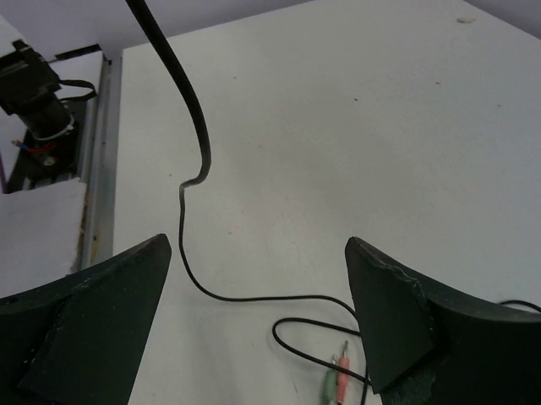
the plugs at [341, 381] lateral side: right
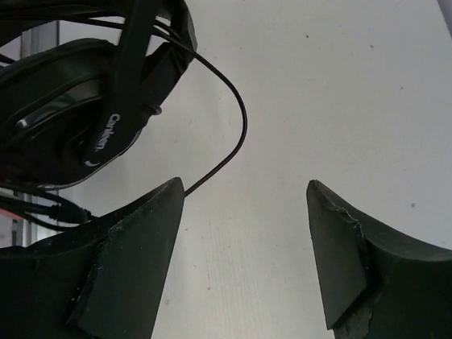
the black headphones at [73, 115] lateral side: left
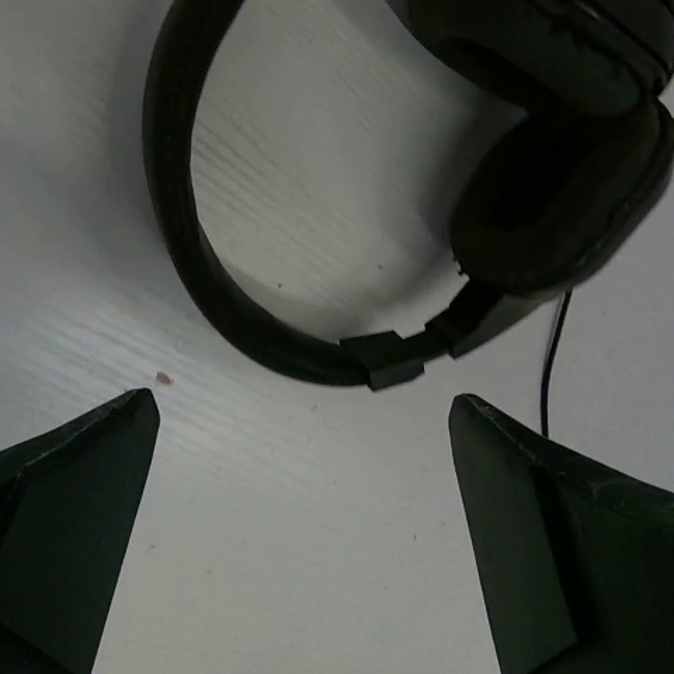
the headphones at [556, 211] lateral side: right
